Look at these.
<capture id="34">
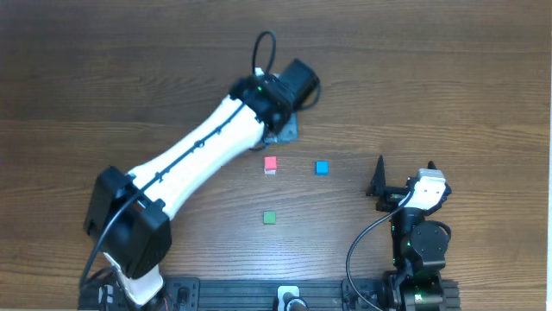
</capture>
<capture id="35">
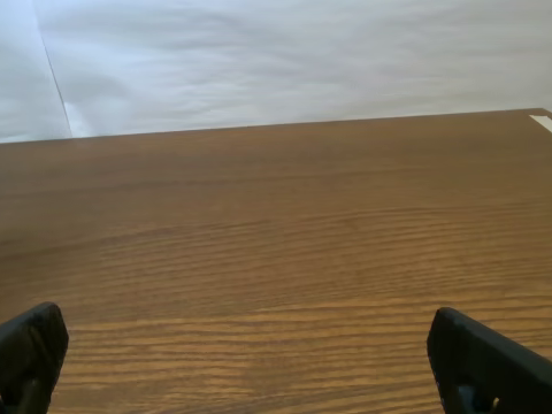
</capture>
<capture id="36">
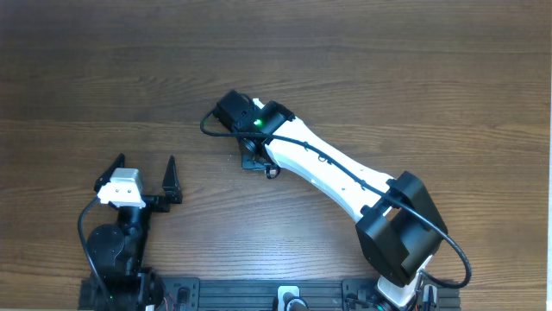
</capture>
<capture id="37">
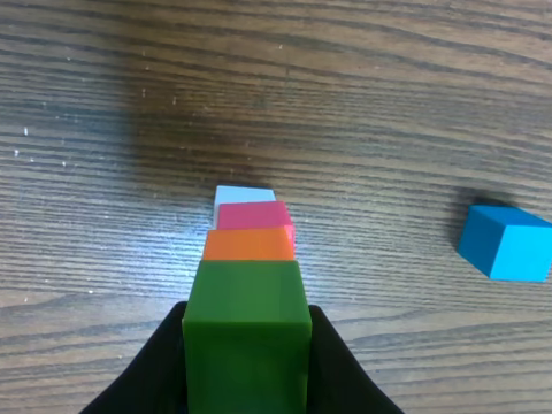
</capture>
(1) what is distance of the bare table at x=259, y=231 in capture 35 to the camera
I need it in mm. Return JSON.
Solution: {"estimate_mm": 394}
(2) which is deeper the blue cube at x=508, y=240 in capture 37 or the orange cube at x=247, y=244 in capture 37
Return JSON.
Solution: {"estimate": "blue cube"}
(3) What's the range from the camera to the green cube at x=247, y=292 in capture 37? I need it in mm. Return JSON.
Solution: {"estimate_mm": 84}
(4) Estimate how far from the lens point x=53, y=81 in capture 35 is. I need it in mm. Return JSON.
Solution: {"estimate_mm": 537}
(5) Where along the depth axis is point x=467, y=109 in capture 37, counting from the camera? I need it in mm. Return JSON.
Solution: {"estimate_mm": 175}
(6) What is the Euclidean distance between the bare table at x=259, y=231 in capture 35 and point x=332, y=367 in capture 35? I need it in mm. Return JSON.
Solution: {"estimate_mm": 165}
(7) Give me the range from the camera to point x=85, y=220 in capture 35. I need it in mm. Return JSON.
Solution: {"estimate_mm": 408}
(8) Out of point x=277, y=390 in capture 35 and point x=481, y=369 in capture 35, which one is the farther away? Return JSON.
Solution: {"estimate": "point x=277, y=390 in capture 35"}
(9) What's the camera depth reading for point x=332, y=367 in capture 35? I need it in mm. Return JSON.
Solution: {"estimate_mm": 266}
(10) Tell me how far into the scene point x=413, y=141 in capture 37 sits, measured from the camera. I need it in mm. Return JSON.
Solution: {"estimate_mm": 177}
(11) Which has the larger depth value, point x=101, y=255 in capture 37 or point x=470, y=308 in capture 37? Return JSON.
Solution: {"estimate": "point x=470, y=308 in capture 37"}
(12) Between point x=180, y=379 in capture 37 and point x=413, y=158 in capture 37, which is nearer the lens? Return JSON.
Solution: {"estimate": "point x=180, y=379 in capture 37"}
